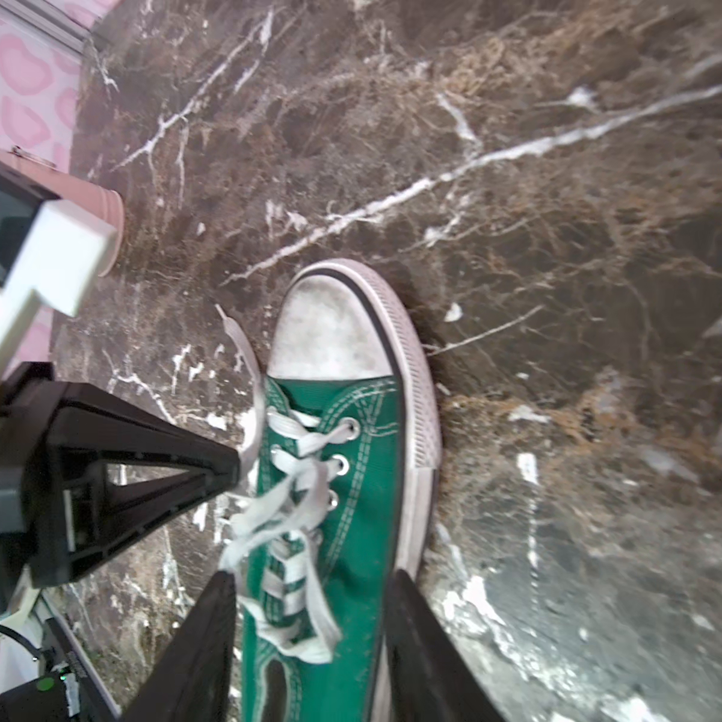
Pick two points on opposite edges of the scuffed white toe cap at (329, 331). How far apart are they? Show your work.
True size ≈ 4.4 cm
Opposite edges: (329, 277), (329, 379)
Size in pixels = 379 - 277 = 102 px
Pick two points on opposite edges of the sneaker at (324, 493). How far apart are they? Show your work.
True size ≈ 8.6 cm
Opposite edges: (256, 486), (430, 506)
Size in pixels = √((430 - 256)² + (506 - 486)²) = 175 px
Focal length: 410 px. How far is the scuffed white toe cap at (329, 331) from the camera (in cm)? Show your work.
Distance from the camera = focal length × true size / size in pixels = 410 × 4.4 / 102 = 17.7 cm
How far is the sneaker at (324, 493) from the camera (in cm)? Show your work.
Distance from the camera = focal length × true size / size in pixels = 410 × 8.6 / 175 = 20.1 cm
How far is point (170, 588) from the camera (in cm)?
32.9
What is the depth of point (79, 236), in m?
0.130
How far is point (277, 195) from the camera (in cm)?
27.4
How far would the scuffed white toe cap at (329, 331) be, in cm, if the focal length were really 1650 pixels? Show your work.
Distance from the camera = focal length × true size / size in pixels = 1650 × 4.4 / 102 = 71.2 cm
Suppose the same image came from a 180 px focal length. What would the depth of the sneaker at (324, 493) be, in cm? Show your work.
Distance from the camera = focal length × true size / size in pixels = 180 × 8.6 / 175 = 8.8 cm
